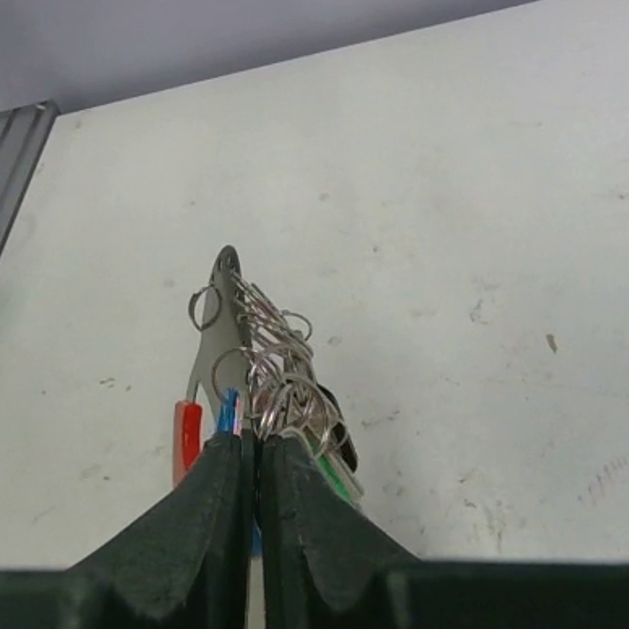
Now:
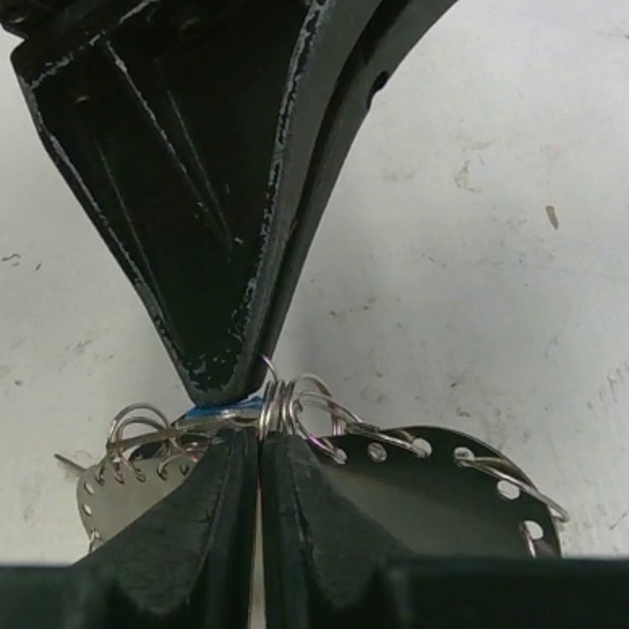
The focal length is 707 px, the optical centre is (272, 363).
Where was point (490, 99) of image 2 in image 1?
[501, 250]
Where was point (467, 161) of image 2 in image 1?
[480, 299]
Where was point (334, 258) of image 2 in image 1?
[366, 379]
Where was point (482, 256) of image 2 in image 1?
[490, 376]
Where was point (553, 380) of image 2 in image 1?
[548, 476]
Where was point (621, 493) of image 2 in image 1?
hidden
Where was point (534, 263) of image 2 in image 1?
[534, 381]
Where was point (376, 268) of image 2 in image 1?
[401, 386]
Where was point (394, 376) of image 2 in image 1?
[412, 474]
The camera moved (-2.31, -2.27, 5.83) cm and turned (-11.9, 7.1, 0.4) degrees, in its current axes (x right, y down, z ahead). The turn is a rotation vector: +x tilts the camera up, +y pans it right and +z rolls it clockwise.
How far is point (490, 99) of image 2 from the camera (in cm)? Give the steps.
Same point in image 1: (501, 250)
Lens distortion: small
Without the rotation = (501, 250) rotated by (11.9, -7.1, -0.4) degrees = (416, 97)
Parallax in x = 416 - 490 = -74 px
Pixels from centre = 416 - 272 = 144 px
Depth = (focal length * move right - pixels from centre * move ahead) / parallax = (707 * (-2.31) - 144 * 5.83) / (-74) = (-1633.17 - 839.52) / (-74) = -2472.69 / (-74) = 33.4 cm
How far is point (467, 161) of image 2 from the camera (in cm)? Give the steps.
Same point in image 1: (480, 299)
Lens distortion: small
Without the rotation = (480, 299) rotated by (11.9, -7.1, -0.4) degrees = (393, 149)
Parallax in x = 393 - 467 = -74 px
Pixels from centre = 393 - 272 = 121 px
Depth = (focal length * move right - pixels from centre * move ahead) / parallax = (707 * (-2.31) - 121 * 5.83) / (-74) = (-1633.17 - 705.43) / (-74) = -2338.6 / (-74) = 31.6 cm
